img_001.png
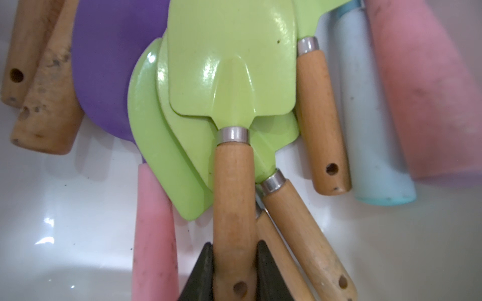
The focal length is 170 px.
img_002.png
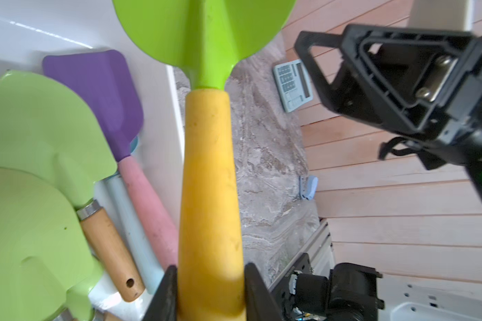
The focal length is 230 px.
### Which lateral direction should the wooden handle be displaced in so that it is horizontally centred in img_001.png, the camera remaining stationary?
Left.

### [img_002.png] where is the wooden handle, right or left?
Left.

